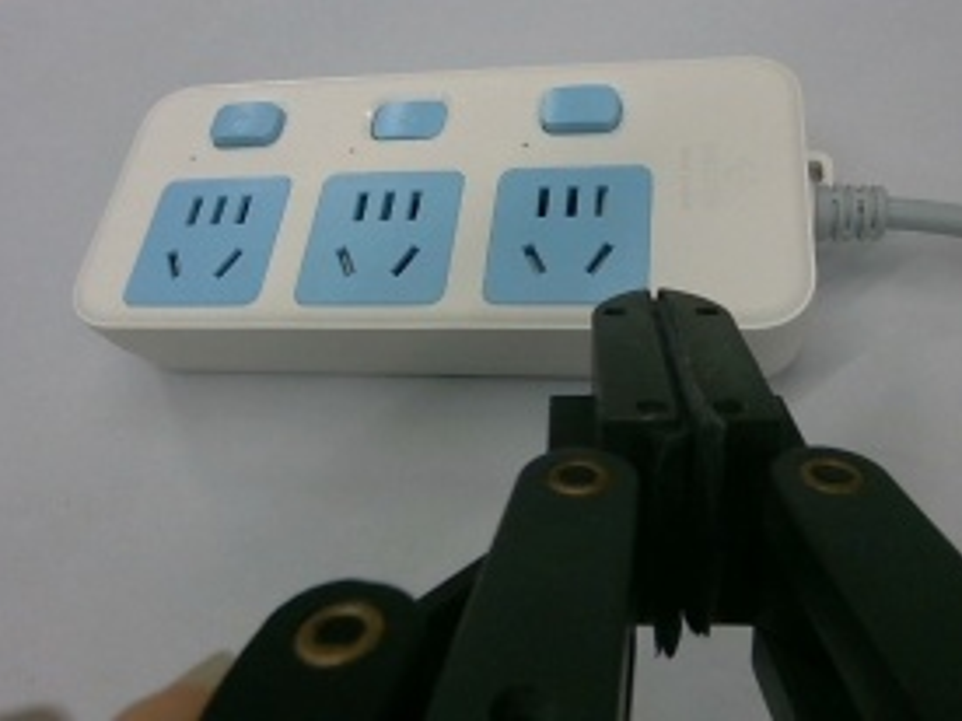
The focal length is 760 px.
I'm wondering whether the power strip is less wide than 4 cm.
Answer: nope
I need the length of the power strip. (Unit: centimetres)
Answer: approx. 16.6 cm
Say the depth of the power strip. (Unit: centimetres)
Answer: approx. 16.9 cm
